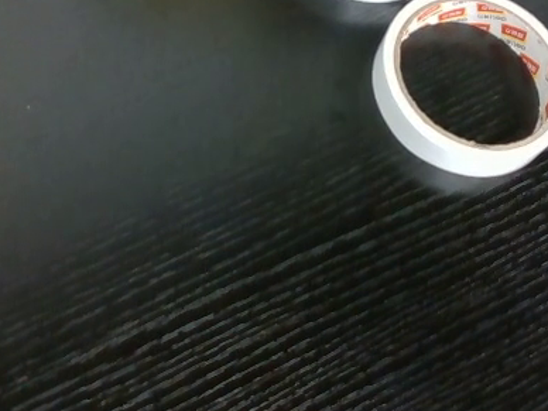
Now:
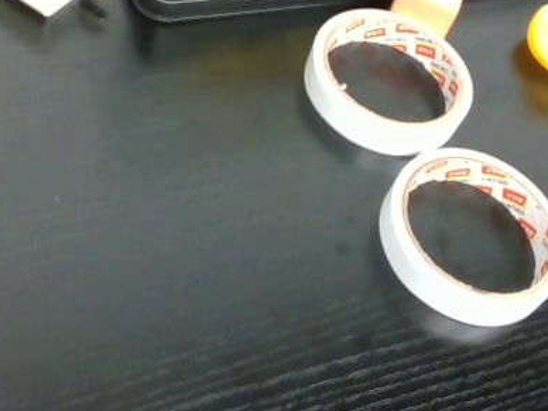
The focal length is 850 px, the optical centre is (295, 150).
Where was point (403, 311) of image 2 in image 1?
[405, 173]
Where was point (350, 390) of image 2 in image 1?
[360, 264]
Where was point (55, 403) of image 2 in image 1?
[64, 321]
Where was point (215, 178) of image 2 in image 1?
[193, 58]
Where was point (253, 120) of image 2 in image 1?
out of view
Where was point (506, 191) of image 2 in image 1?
[505, 27]
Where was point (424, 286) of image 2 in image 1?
[425, 145]
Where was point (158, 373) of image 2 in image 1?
[163, 276]
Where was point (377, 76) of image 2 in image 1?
out of view
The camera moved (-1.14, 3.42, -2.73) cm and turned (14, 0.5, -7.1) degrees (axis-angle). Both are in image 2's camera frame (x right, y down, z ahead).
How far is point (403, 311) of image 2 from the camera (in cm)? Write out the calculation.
Same point in image 1: (405, 173)
Lens distortion: small
Corrected for the turn = (405, 173) rotated by (-14, -0.5, 7.1) degrees = (385, 400)
Parallax in y = 400 - 311 = 89 px
Pixels from centre = 400 - 150 = 250 px
Depth = (focal length * move down - pixels from centre * move ahead) / parallax = (850 * 3.42 - 250 * (-2.73)) / 89 = (2907 - (-682.5)) / 89 = 3589.5 / 89 = 40.3 cm
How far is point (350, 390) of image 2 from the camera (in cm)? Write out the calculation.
Same point in image 1: (360, 264)
Lens distortion: small
Corrected for the turn = (360, 264) rotated by (-14, -0.5, 7.1) degrees = (328, 494)
Parallax in y = 494 - 390 = 104 px
Pixels from centre = 494 - 150 = 344 px
Depth = (focal length * move down - pixels from centre * move ahead) / parallax = (850 * 3.42 - 344 * (-2.73)) / 104 = (2907 - (-939.12)) / 104 = 3846.12 / 104 = 37.0 cm
